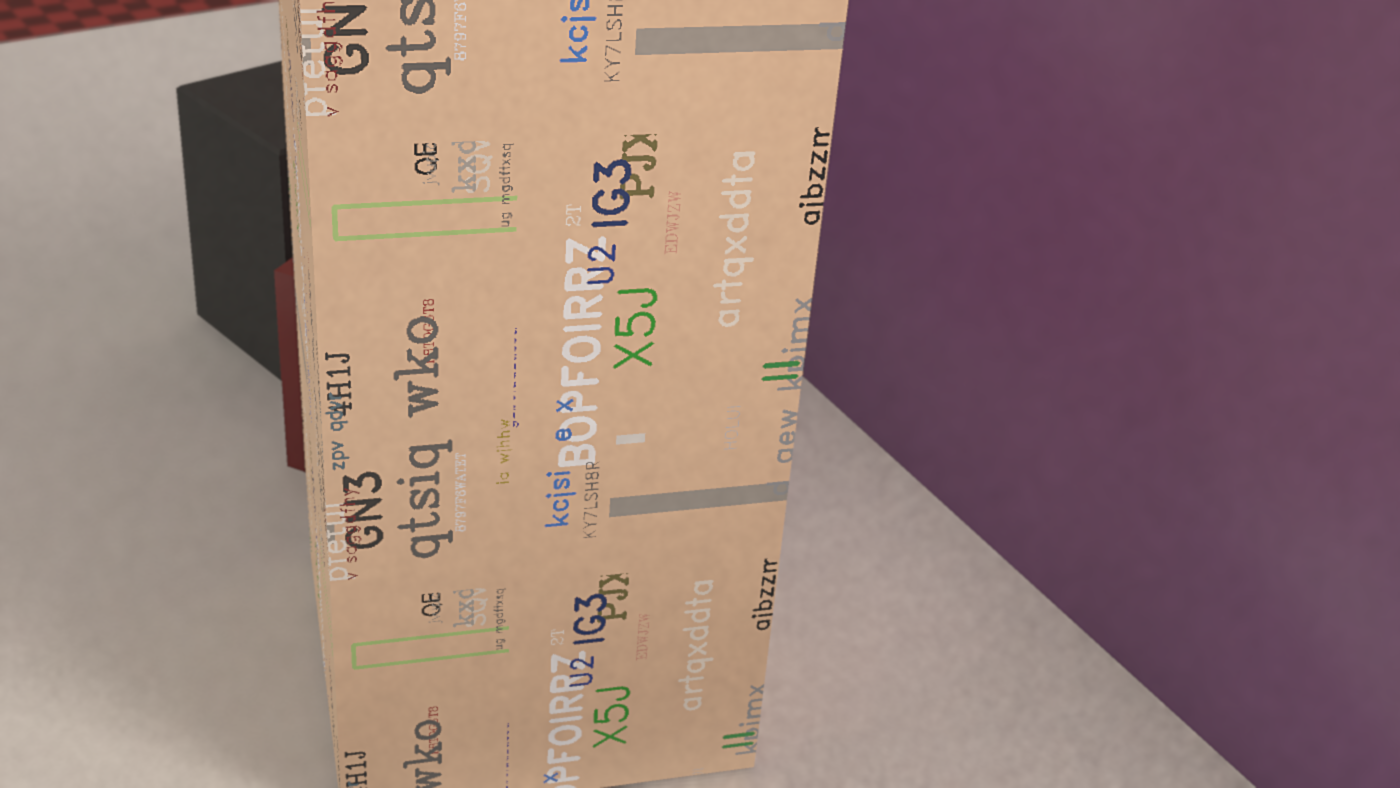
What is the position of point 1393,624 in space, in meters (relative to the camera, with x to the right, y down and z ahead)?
(0.105, 0.035, 0.269)

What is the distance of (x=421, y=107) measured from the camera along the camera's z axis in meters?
0.218

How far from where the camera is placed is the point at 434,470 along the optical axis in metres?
0.248

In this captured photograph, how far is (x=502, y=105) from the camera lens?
0.221 m

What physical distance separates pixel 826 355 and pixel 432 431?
163mm

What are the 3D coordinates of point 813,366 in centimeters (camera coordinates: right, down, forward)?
(2.6, -0.6, 40.0)

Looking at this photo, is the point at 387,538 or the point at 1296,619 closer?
the point at 387,538

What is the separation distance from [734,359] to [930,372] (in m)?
0.117

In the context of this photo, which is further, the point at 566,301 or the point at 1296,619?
the point at 1296,619

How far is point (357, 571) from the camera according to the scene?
255 mm

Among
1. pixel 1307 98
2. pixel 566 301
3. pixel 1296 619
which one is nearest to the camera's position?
pixel 566 301

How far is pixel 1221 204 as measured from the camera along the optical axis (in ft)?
0.920

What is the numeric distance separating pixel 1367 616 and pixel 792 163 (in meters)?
0.118

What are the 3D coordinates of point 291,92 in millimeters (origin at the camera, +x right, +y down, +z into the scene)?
(-59, -43, 254)

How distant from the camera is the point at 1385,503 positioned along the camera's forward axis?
0.265 metres

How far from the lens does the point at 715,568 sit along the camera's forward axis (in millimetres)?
271

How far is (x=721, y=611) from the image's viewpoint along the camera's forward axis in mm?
277

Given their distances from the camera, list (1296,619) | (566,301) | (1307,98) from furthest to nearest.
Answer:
(1296,619) → (1307,98) → (566,301)

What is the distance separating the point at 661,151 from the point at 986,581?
0.485 ft

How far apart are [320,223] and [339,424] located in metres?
0.031

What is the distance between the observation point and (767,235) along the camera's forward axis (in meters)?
0.241

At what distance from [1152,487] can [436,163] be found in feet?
0.489
